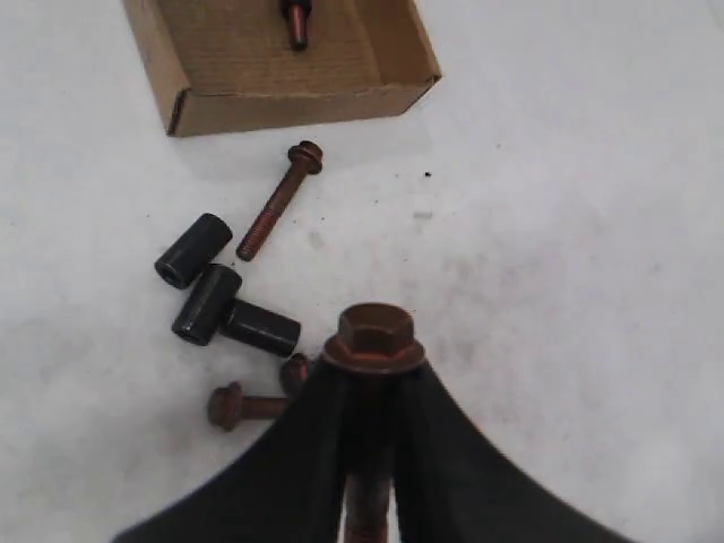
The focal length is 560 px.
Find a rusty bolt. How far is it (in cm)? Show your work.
Pixel: (373, 342)
Edge pixels: (330, 338), (414, 338)
Size in the image = 414 - 330 = 84 px
Actual size ≈ 1.7 cm
Depth = focal length · actual size / size in the image = 560 · 1.7 / 84 = 11.3 cm
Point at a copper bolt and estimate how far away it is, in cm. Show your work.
Pixel: (306, 155)
Edge pixels: (254, 257), (313, 144)
Size in the image = √((313 - 254)² + (257 - 144)²) = 127 px
Actual size ≈ 6.5 cm
Depth = focal length · actual size / size in the image = 560 · 6.5 / 127 = 28.7 cm
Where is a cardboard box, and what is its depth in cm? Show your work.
Pixel: (224, 72)
Edge pixels: (146, 67), (438, 67)
Size in the image = 438 - 146 = 292 px
Actual size ≈ 14.6 cm
Depth = focal length · actual size / size in the image = 560 · 14.6 / 292 = 28.0 cm
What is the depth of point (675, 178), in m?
0.433
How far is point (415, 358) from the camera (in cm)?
10.9
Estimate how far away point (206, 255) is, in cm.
24.2
